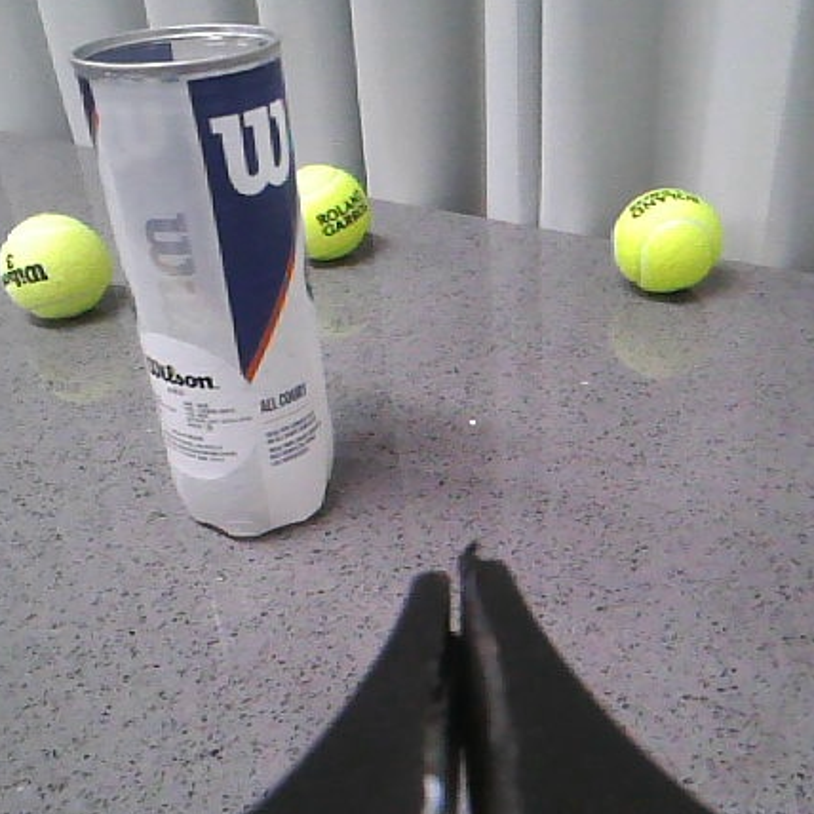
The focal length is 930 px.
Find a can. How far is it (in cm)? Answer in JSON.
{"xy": [213, 272], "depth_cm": 34.6}
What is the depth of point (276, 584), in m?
0.398
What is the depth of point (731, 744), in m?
0.325
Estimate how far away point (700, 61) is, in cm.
63.6
